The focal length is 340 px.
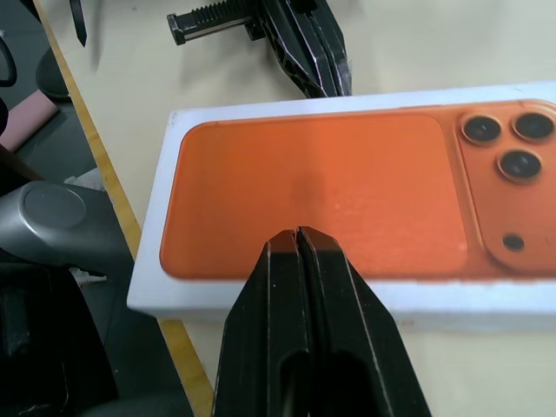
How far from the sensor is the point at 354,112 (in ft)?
0.439

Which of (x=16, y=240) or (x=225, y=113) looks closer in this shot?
(x=225, y=113)

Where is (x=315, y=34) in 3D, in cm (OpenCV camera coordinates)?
(2.0, -8.4, 16.5)

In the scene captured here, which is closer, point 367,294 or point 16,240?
point 367,294

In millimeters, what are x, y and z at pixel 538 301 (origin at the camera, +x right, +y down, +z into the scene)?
(80, 29, 103)

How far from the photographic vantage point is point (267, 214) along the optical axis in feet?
0.388

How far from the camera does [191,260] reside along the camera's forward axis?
0.115m

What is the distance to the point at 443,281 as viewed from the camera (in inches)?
3.96

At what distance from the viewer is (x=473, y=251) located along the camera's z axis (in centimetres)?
10.4

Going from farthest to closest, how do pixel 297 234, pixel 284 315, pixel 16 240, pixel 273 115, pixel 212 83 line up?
pixel 16 240
pixel 212 83
pixel 273 115
pixel 297 234
pixel 284 315

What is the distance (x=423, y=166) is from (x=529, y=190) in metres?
0.034

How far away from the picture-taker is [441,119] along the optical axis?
0.128 m

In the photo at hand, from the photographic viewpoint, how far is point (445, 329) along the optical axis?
11.5cm

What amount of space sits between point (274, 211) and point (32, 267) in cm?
29.9

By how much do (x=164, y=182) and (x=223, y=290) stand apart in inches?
1.99

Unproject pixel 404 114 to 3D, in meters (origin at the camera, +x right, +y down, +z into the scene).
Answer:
(0.050, -0.036, 0.130)

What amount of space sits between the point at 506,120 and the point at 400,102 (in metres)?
0.040

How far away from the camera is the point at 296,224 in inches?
4.51

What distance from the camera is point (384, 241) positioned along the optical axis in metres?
0.108

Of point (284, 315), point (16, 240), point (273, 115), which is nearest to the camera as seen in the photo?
point (284, 315)

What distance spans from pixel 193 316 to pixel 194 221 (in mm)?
33

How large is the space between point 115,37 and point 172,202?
201 mm

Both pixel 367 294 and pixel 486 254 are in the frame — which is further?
pixel 486 254
